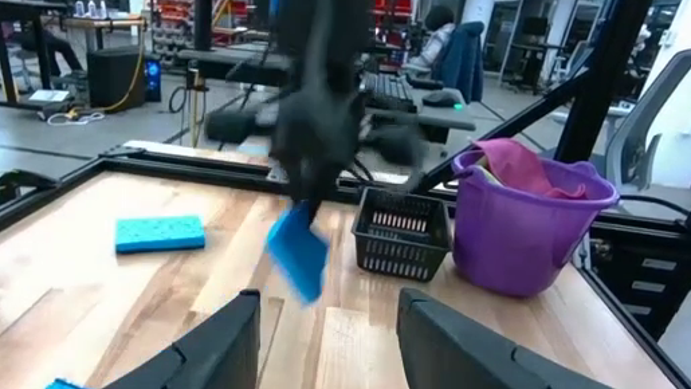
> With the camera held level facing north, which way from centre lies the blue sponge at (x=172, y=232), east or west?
West.
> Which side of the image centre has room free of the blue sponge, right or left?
Right.
